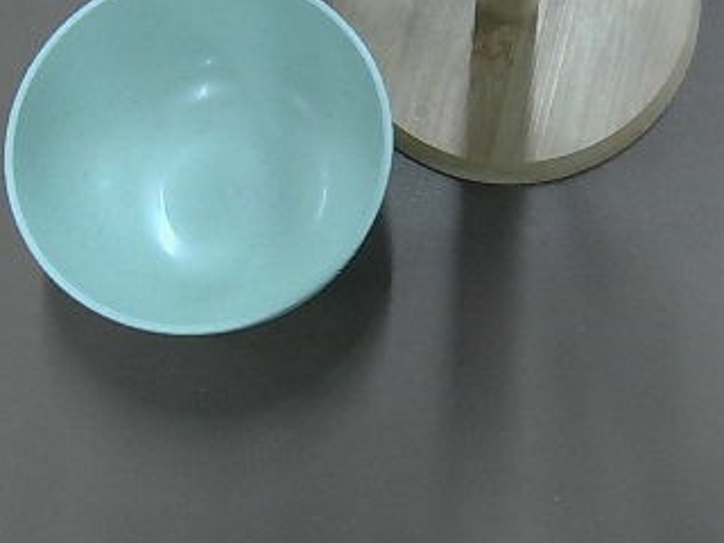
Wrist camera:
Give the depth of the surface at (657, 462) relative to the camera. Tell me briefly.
Roughly 38.2 cm.
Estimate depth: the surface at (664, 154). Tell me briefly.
Roughly 41.0 cm.
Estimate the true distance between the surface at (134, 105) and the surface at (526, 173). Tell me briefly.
About 15.3 cm apart.
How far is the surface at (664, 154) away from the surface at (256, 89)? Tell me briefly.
They're about 16.2 cm apart.
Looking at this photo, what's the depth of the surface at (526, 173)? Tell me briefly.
Roughly 40.8 cm.
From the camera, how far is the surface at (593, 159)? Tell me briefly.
The surface at (593, 159) sits about 40.8 cm away.
